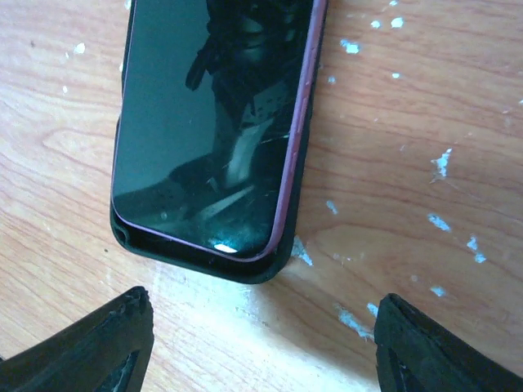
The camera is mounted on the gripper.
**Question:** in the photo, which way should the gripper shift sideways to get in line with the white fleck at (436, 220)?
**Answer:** right

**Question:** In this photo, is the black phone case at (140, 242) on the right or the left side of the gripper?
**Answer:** left

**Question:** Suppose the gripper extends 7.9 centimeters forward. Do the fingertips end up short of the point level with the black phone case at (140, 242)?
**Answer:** no

